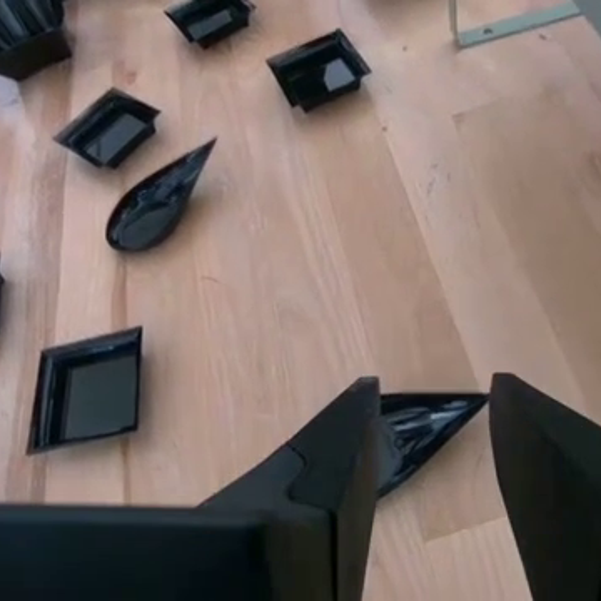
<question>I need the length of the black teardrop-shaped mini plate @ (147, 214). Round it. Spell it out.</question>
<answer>Nine centimetres.</answer>
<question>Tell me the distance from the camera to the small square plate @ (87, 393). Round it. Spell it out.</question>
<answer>Thirty centimetres.</answer>
